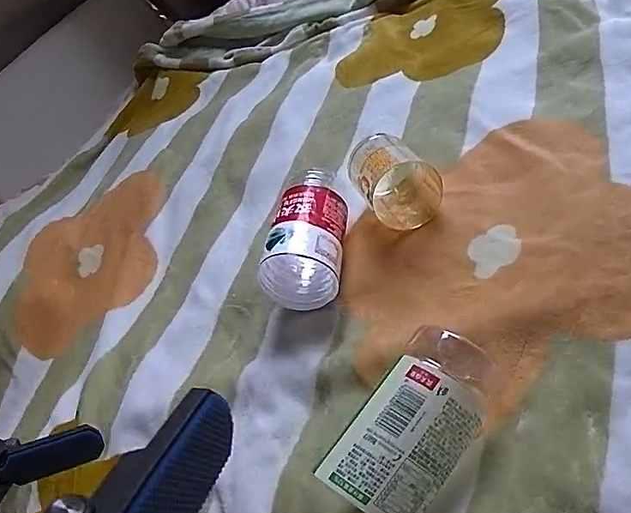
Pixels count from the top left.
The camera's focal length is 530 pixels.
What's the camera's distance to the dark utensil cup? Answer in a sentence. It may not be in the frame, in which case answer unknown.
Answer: unknown
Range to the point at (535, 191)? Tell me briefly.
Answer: Estimated at 37.4 centimeters.
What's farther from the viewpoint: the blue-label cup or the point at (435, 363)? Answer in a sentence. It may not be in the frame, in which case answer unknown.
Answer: unknown
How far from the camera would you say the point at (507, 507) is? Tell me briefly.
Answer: 23.3 centimeters.
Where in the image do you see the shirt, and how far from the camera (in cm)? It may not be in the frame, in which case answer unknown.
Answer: unknown
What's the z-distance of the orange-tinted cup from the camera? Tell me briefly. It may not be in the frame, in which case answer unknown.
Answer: Approximately 40.1 centimeters.
